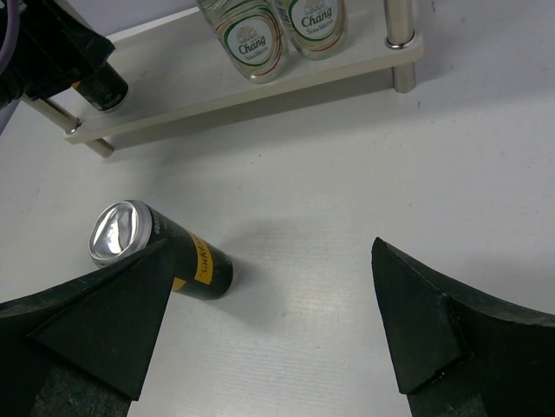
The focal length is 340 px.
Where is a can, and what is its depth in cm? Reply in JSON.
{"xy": [102, 89], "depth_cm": 44.3}
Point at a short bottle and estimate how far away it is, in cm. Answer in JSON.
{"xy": [315, 23], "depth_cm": 32.7}
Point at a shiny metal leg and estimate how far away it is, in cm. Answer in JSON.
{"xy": [400, 21], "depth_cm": 31.5}
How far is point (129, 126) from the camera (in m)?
0.46
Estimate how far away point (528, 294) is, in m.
0.26
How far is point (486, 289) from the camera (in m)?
0.28
